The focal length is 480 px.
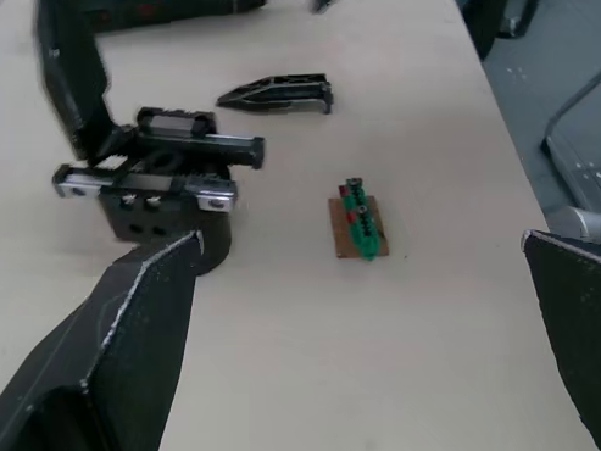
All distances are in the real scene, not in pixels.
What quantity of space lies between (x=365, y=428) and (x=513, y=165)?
186 millimetres

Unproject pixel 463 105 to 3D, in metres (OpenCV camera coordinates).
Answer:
(0.114, -0.084, 0.326)

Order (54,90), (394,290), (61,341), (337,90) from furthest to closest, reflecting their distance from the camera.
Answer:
(337,90) → (394,290) → (54,90) → (61,341)

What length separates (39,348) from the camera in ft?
0.21

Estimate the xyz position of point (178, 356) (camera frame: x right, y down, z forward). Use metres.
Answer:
(-0.022, 0.024, 0.090)

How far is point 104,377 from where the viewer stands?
2.45 inches

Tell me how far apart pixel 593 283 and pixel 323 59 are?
31.8 cm

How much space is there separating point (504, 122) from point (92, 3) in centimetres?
30.9

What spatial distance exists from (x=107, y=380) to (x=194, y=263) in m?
0.04

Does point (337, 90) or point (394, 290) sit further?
point (337, 90)

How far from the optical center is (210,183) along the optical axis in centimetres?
20.6

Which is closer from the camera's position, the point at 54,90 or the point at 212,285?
the point at 54,90

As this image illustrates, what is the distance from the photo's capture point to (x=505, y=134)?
1.007 feet

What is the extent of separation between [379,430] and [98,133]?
168mm

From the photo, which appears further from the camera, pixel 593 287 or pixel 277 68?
pixel 277 68

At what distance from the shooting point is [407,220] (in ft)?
0.87

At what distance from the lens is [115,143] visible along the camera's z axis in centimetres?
20.9

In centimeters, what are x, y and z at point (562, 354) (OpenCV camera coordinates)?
(4.8, 2.4, 8.5)

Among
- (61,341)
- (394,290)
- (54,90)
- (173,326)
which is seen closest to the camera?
(61,341)

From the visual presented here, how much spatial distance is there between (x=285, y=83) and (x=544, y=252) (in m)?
0.26

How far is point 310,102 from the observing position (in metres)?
0.32

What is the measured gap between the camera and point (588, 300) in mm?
75

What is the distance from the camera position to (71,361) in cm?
6.2
